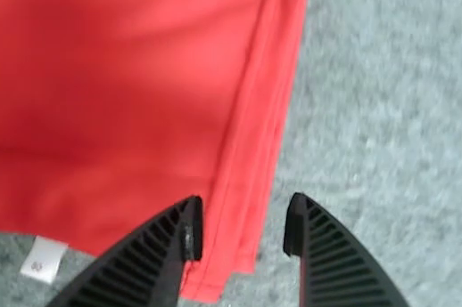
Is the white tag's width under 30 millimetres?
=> yep
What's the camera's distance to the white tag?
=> Maybe 182 millimetres.
